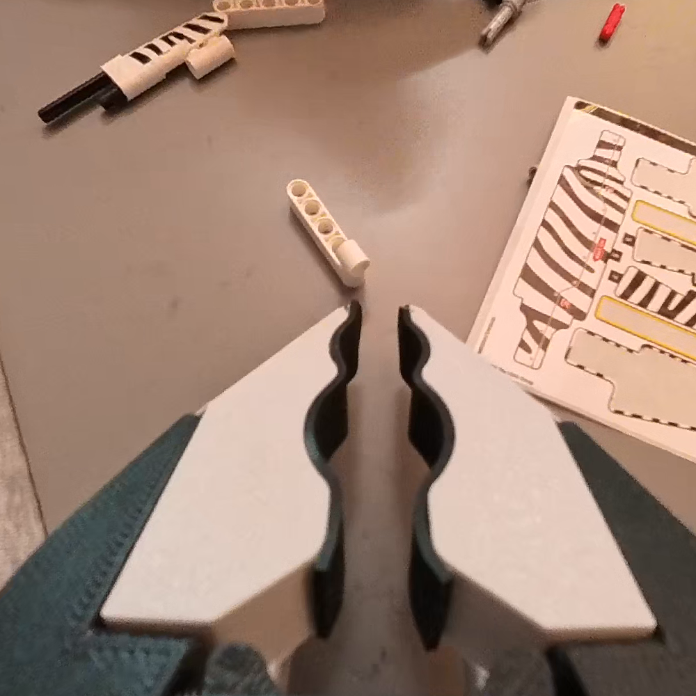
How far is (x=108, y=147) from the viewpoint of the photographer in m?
0.20

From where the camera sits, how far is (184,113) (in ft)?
0.66

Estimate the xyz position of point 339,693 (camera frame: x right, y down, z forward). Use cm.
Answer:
(-0.2, 8.8, 14.2)

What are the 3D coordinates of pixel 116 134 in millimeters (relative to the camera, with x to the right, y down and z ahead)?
(-78, -73, 199)

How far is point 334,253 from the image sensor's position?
17.5 centimetres

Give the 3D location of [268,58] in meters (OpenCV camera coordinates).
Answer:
(-0.028, -0.105, 0.207)

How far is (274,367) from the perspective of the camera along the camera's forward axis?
108 mm

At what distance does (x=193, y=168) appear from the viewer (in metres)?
0.19

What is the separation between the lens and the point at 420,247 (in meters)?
0.18

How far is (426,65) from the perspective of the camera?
204 mm

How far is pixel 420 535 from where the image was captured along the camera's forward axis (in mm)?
74

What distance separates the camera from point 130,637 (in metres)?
0.06
